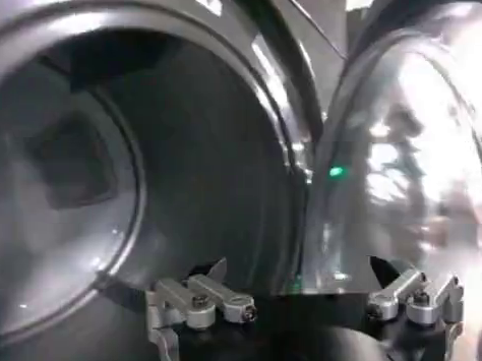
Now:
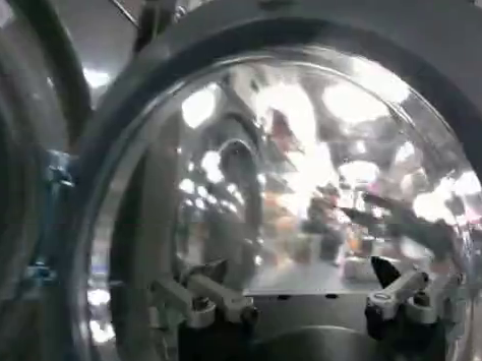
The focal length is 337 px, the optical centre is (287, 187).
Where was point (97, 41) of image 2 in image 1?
[326, 85]
